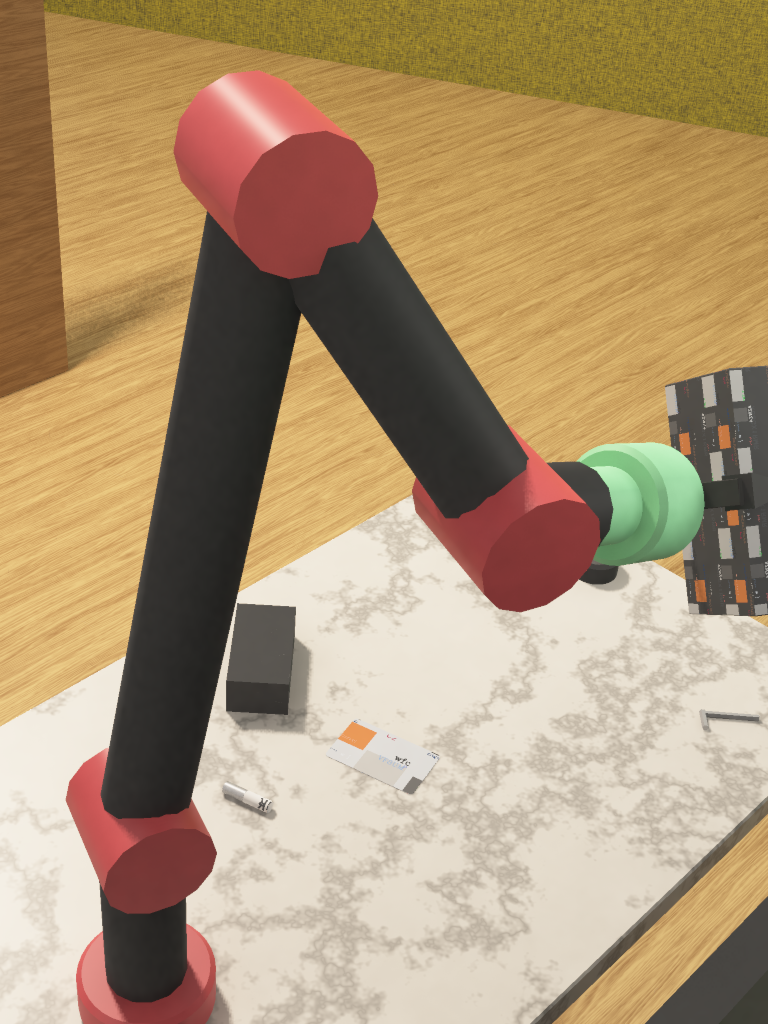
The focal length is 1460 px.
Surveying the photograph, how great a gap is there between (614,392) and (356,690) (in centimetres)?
197.6

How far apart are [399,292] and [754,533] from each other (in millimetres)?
374

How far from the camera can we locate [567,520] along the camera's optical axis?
0.78 meters

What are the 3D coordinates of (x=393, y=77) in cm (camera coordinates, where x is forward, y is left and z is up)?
(466.1, -3.0, 138.7)

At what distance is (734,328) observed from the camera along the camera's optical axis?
346.2 cm

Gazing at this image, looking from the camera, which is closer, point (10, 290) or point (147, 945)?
point (147, 945)

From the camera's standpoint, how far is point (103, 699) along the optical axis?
1.30 metres

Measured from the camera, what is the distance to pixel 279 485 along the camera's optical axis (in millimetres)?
2819

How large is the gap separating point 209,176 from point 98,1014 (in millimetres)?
603

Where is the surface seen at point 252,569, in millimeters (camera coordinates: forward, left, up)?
(2606, 235, -103)

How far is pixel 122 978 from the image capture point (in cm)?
100.2

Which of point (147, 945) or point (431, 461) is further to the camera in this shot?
point (147, 945)

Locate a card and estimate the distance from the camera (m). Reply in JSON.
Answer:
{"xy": [383, 756], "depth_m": 1.265}

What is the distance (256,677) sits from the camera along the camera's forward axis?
1281 mm

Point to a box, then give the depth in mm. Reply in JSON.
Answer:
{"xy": [717, 447], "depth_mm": 1012}

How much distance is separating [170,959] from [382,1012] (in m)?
0.17

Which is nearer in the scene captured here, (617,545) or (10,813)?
(617,545)

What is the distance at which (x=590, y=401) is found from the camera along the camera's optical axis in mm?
3150

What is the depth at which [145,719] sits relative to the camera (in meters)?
0.87
